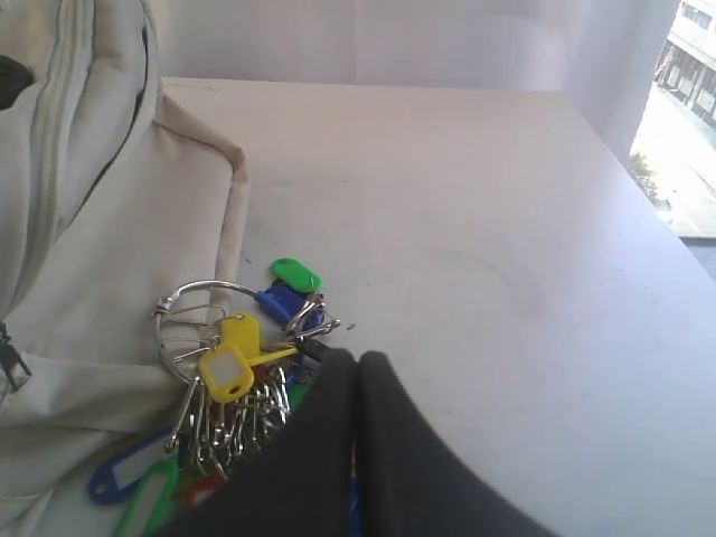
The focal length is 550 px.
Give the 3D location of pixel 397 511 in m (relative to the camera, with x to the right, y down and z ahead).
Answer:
(0.005, 0.030, 0.063)

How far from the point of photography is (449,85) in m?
0.781

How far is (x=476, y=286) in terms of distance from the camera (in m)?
0.388

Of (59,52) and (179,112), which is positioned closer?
(59,52)

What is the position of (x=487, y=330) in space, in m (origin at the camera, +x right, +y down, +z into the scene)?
(0.084, 0.055, 0.354)

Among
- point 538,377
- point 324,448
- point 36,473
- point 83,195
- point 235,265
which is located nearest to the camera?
point 324,448

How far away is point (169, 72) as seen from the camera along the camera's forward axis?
75.3cm

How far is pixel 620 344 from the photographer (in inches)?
13.70

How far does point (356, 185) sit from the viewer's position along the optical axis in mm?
500

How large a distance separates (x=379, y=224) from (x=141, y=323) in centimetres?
20.9

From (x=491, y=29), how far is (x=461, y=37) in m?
0.040

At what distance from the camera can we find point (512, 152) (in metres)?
0.560

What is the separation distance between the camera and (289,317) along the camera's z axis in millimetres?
344

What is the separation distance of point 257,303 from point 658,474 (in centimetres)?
24.4

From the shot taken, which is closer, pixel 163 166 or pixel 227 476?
pixel 227 476

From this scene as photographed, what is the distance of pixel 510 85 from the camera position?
78.1 centimetres

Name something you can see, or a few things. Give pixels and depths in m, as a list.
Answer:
- table (470,223): 0.454 m

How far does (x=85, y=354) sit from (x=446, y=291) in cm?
22.6
